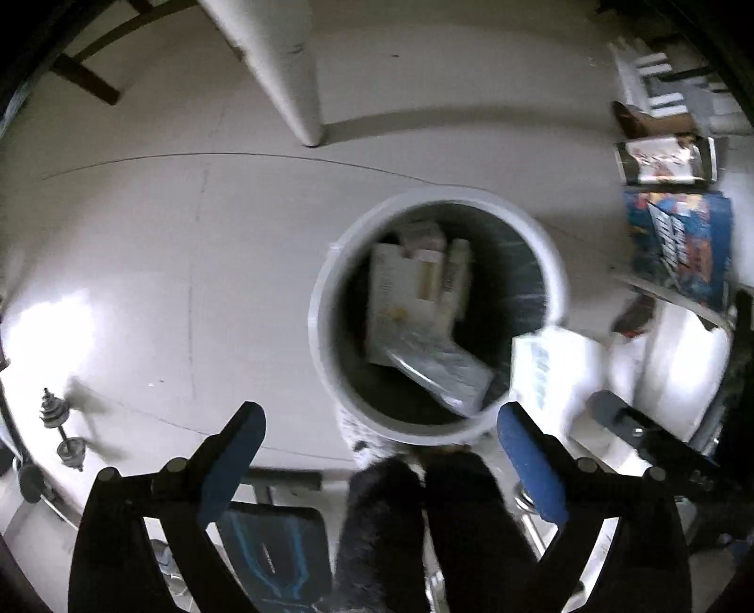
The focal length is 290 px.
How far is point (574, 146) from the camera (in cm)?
44.7
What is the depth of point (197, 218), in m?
0.413
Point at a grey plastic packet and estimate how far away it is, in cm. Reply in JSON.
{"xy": [428, 358], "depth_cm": 30.3}
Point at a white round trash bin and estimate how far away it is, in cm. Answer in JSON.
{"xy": [519, 286], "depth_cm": 29.6}
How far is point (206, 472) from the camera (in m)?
0.065
